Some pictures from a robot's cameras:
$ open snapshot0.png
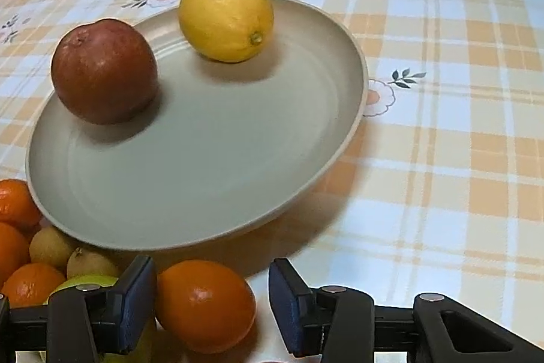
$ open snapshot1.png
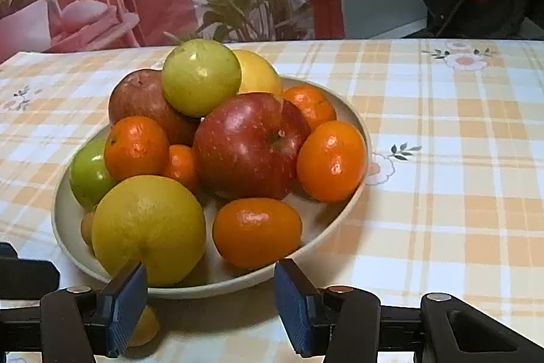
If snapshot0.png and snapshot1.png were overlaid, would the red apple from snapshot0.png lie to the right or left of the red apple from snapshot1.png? left
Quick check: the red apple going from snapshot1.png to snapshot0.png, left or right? left
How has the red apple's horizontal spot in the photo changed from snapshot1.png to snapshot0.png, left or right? left
